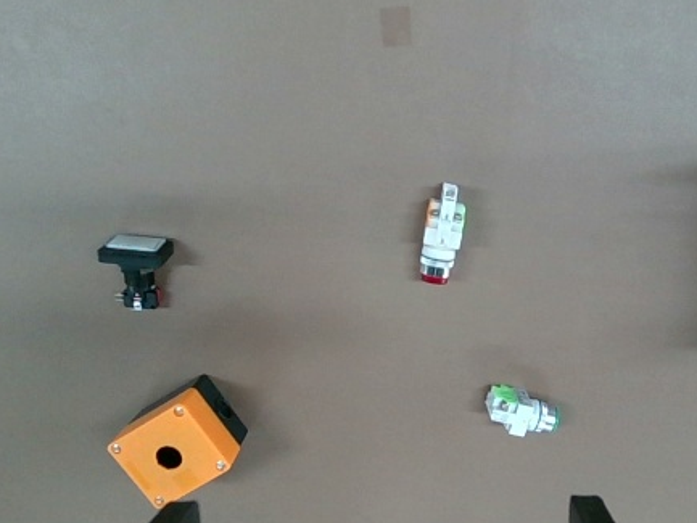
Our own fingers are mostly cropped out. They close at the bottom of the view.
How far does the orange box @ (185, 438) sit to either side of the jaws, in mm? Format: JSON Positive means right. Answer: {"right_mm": -189}
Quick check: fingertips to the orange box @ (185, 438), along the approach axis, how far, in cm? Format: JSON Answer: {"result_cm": 33.7}
